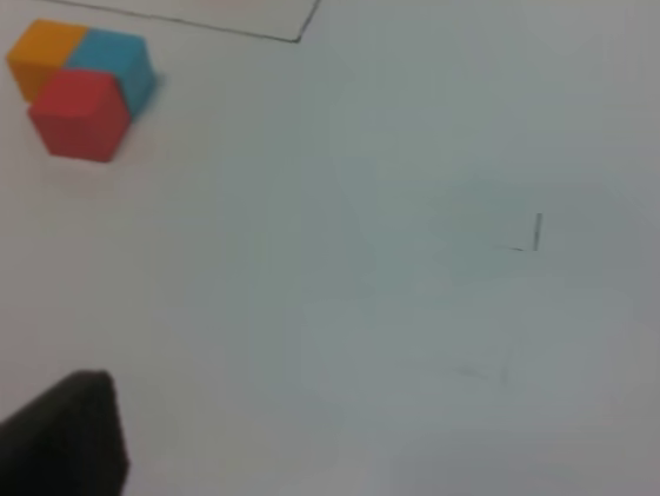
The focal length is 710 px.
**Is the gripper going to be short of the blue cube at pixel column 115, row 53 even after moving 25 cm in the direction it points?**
Yes

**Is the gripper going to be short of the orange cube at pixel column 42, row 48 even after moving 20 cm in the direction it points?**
Yes

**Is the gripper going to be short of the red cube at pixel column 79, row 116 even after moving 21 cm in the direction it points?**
Yes

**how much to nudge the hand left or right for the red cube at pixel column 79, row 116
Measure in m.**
Left 0.177 m

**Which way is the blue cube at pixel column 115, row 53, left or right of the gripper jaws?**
Left

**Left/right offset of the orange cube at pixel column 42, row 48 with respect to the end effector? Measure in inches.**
Left 8.3 in

